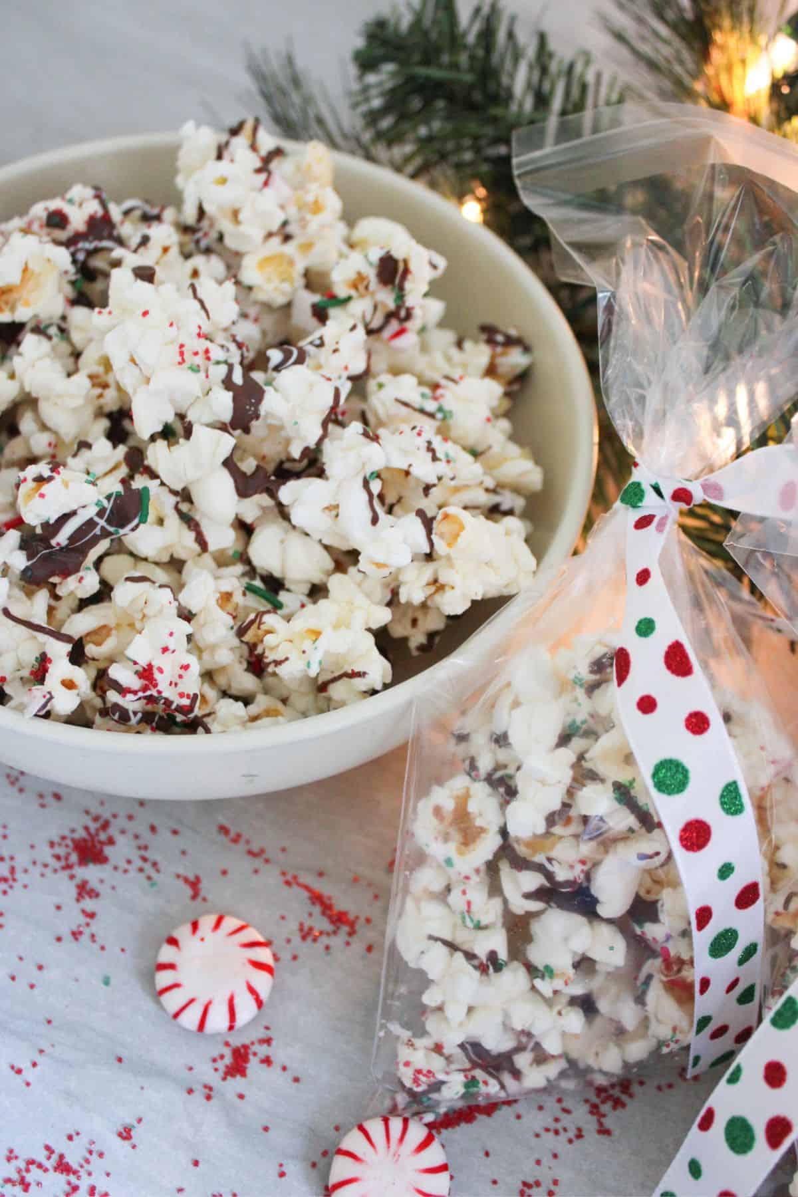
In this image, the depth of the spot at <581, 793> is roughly 33.2 centimetres.
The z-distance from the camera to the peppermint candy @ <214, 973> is 35.6 centimetres.
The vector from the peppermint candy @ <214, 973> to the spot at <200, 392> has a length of 11.9 centimetres.
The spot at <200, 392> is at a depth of 35.0 centimetres.
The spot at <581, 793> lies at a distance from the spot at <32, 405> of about 14.6 centimetres.
